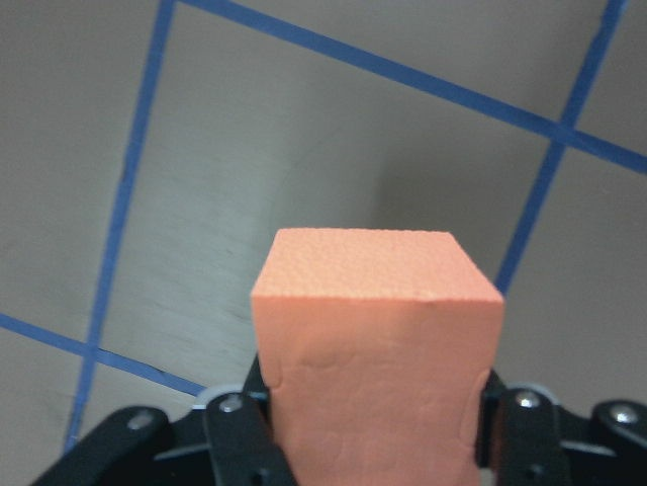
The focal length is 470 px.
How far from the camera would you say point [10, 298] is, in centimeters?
31.6 cm
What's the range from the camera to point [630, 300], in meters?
0.288 m
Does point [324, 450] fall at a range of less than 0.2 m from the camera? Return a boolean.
true
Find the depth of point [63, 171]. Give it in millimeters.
296 mm
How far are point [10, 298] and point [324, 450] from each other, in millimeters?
290 mm
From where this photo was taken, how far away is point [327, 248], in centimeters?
13.6 cm
